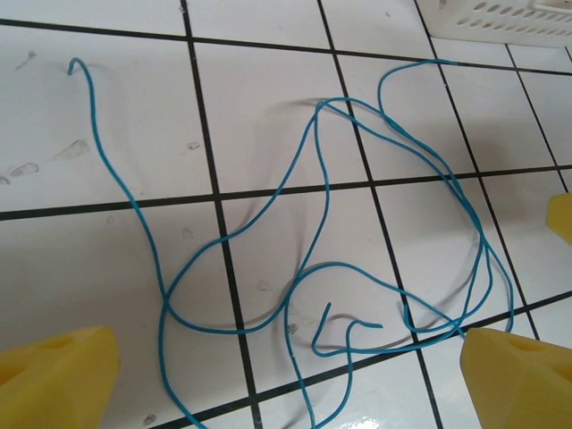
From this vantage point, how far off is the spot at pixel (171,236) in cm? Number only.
17.2
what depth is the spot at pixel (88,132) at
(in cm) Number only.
17.2
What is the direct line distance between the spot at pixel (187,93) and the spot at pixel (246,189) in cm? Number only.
6.4
